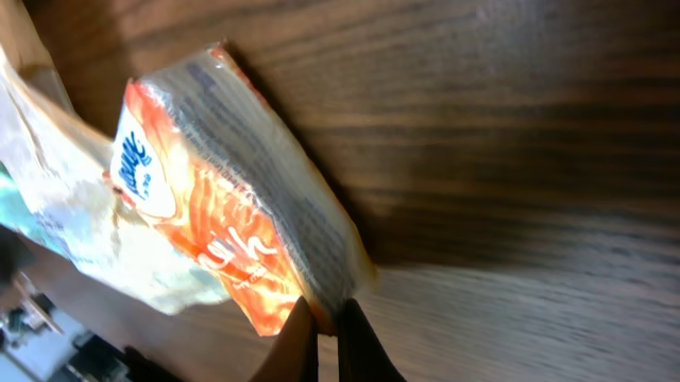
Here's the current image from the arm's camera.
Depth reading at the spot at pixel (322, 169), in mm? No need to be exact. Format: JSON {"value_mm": 92}
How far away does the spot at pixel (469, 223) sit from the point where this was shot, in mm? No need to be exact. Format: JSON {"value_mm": 78}
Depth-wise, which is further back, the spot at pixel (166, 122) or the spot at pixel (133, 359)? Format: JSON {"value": "spot at pixel (133, 359)"}
